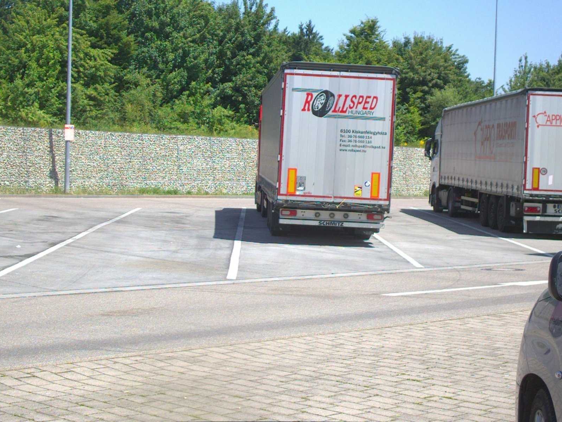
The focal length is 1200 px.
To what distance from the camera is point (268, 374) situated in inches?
346

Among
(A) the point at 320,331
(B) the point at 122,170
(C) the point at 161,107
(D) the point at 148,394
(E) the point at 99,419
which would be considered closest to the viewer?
(E) the point at 99,419

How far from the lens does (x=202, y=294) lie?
642 inches

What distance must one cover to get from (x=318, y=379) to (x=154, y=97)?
1847 inches

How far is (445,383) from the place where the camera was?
8.60 m

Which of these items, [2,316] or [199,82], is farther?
[199,82]

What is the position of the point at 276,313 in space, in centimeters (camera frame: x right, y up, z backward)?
(-6, -117, -1390)

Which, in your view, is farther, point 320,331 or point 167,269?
point 167,269

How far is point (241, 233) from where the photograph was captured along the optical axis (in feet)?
96.3

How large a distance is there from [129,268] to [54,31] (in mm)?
34623

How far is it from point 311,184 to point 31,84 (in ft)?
85.4

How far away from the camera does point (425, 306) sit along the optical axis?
14880mm

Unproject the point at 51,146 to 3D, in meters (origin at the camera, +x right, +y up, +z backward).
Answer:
(-9.18, 2.57, -48.01)

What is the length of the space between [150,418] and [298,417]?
0.89 metres

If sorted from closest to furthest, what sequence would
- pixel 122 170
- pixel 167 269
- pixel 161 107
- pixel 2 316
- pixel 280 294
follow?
pixel 2 316, pixel 280 294, pixel 167 269, pixel 122 170, pixel 161 107

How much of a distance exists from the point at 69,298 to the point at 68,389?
778 centimetres

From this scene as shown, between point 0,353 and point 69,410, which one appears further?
point 0,353

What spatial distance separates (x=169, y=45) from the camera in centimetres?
5691

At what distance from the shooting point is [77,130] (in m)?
47.6

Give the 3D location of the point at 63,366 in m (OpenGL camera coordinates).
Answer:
(-1.57, -1.11, -8.66)

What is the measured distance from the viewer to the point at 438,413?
7687mm

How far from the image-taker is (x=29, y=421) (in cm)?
688

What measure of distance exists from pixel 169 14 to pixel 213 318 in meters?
45.9
